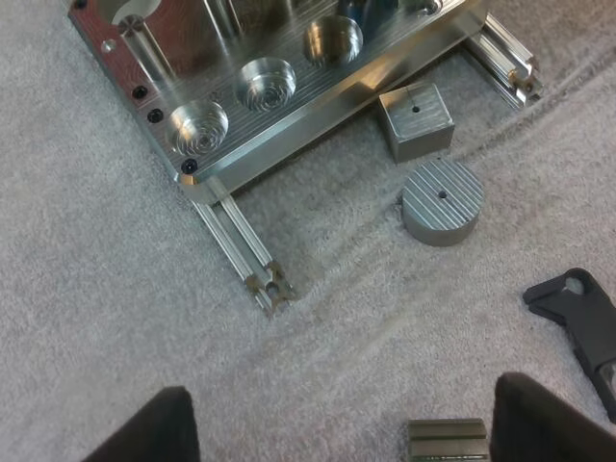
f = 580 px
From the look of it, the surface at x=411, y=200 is 37 cm from the camera.
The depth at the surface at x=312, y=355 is 37 cm.
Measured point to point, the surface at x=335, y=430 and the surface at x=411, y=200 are 15 cm apart.
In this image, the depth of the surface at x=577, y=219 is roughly 38 cm.
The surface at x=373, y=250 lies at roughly 39 cm from the camera.
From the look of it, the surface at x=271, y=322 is 38 cm from the camera.
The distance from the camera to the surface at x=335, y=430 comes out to 35 cm.
